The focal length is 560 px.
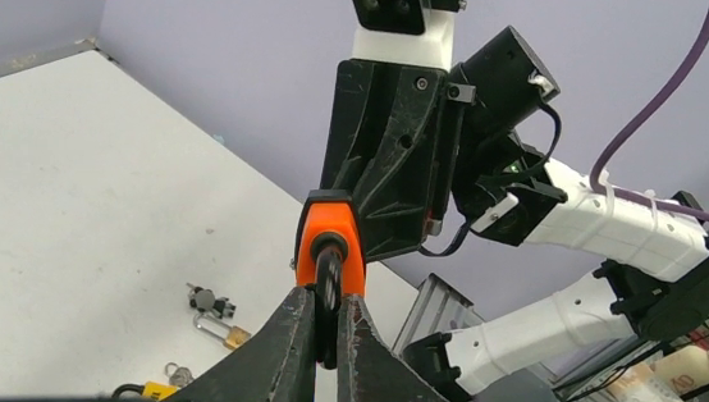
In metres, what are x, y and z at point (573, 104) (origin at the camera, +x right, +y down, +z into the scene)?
(0.311, -0.136, 0.797)

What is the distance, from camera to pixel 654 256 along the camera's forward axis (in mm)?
488

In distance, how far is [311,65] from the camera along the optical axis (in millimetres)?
887

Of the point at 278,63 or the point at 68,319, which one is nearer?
the point at 68,319

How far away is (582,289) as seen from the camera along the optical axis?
22.85 inches

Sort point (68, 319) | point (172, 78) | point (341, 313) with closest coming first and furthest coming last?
1. point (341, 313)
2. point (68, 319)
3. point (172, 78)

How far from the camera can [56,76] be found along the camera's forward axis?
0.876 metres

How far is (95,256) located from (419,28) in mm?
537

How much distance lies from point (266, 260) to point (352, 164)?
0.548 meters

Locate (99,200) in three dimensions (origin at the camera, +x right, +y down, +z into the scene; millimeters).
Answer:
(-344, 0, 742)

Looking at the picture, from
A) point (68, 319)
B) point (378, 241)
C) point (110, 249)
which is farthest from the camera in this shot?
point (110, 249)

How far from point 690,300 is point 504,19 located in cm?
44.9

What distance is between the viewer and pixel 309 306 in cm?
12.7

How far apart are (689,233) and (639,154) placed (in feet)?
1.188

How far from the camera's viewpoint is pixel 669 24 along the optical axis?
71.9 centimetres

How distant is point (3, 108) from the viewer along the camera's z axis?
77.3cm

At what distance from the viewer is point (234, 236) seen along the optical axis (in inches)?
32.20

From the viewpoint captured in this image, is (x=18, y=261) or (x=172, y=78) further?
(x=172, y=78)

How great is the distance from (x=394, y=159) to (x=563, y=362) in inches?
30.68

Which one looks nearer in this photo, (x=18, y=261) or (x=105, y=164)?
(x=18, y=261)

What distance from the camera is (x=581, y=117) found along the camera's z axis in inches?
31.53

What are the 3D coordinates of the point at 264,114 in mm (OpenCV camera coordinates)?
(-154, -146, 956)

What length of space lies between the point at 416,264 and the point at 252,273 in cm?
31.7
